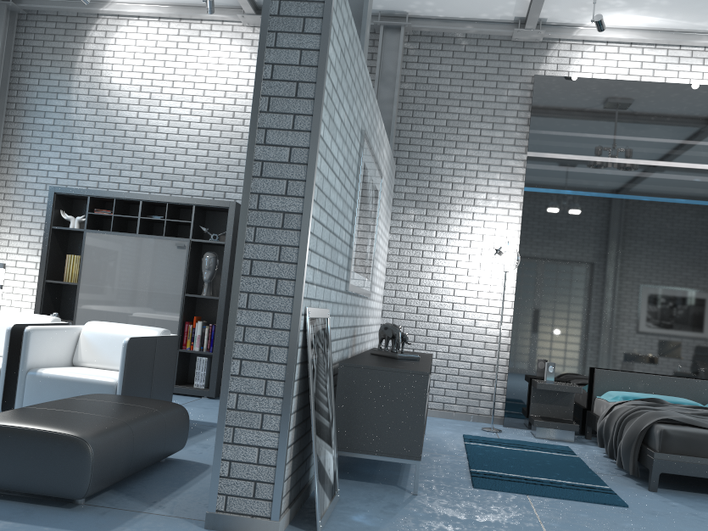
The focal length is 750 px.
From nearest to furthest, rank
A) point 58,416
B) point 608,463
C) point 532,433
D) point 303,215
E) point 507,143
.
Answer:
point 303,215, point 58,416, point 608,463, point 532,433, point 507,143

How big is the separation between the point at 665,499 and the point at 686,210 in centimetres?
346

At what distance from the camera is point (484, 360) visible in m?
7.52

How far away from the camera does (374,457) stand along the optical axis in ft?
13.8

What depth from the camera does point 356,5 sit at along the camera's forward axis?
15.8ft

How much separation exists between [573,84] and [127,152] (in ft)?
15.4

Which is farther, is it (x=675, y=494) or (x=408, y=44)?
(x=408, y=44)

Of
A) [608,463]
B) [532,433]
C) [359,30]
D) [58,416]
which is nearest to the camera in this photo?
[58,416]

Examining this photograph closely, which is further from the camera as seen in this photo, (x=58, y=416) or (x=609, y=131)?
(x=609, y=131)

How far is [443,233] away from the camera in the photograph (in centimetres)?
765

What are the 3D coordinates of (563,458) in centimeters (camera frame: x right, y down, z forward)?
(161, 148, 578)

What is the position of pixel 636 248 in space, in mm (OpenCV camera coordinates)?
(2731, -160, 7280)

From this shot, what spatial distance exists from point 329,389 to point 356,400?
44 centimetres

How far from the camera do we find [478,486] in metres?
4.50

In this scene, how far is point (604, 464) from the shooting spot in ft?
18.9

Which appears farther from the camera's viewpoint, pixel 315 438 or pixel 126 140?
pixel 126 140

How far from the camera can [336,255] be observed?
4123 millimetres

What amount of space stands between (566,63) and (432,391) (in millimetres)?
3586

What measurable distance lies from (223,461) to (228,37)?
5.92 m

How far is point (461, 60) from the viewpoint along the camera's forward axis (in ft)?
25.5

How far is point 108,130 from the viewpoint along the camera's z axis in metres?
8.15

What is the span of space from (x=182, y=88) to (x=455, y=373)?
13.7 ft

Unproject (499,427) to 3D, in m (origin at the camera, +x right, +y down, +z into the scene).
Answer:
(1.40, 1.56, 7.23)
